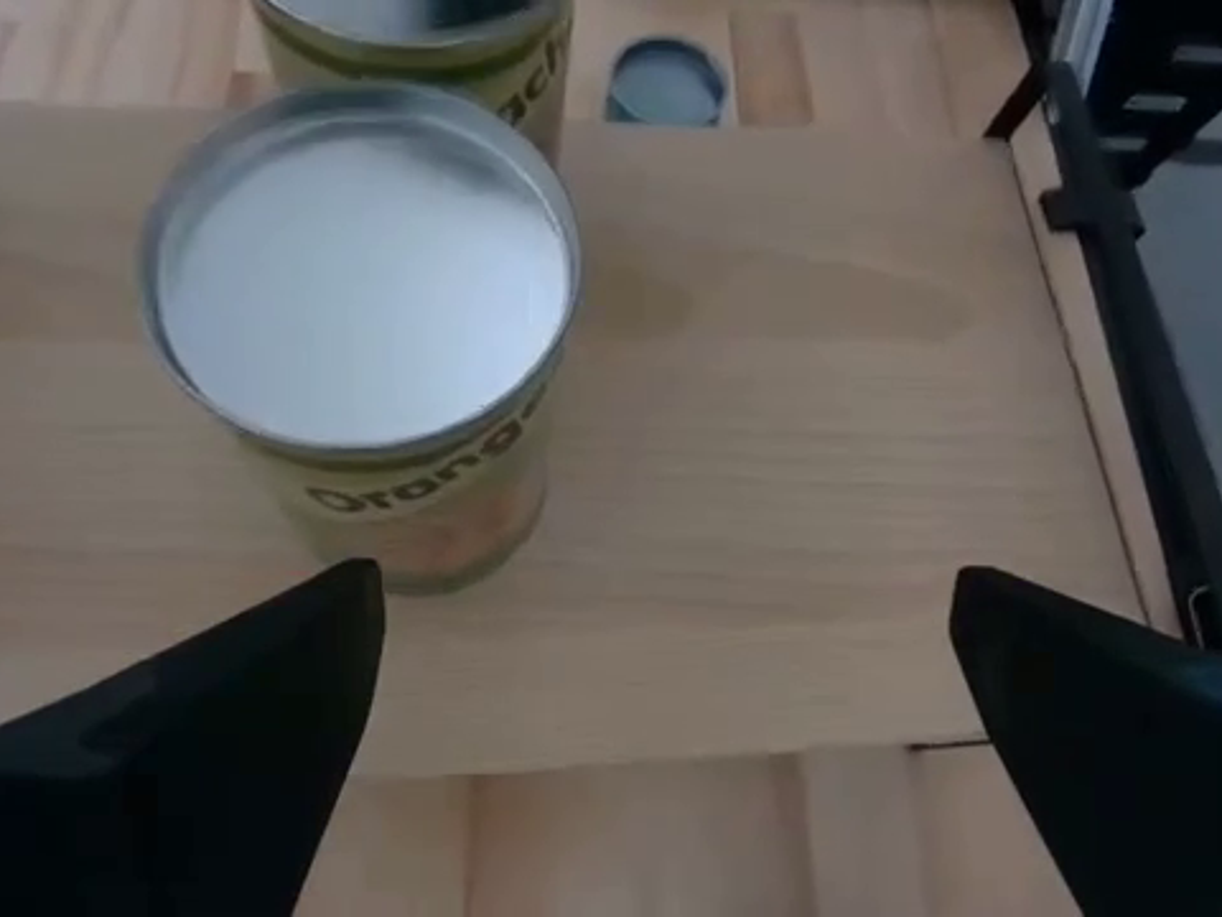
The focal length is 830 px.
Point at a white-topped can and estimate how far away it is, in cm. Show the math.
Position in the image: (357, 268)
Endpoints: (241, 442), (561, 182)
Size in pixels = √((561 - 241)² + (442 - 182)²) = 412 px
Physical size ≈ 6.6 cm
Depth = focal length · physical size / size in pixels = 830 · 6.6 / 412 = 13.3 cm
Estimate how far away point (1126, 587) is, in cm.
23.2
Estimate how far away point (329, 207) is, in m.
0.132
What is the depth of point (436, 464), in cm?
13.0
